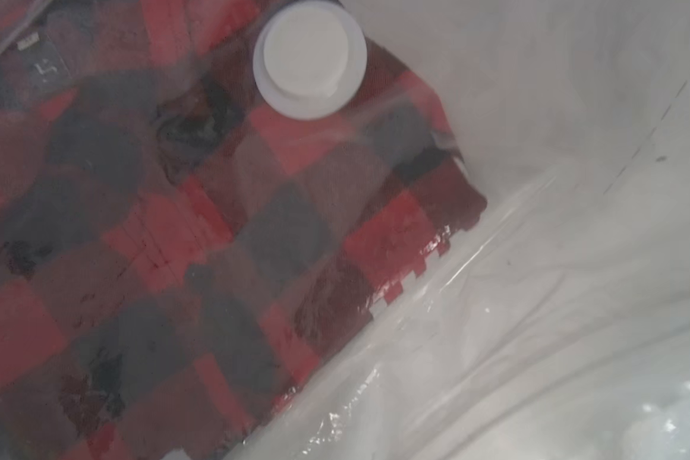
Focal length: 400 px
The estimated width of the white valve cap is five centimetres.
Looking through the camera, the red checked shirt is about eighteen centimetres away.
The camera sees the white valve cap at a depth of sixteen centimetres.
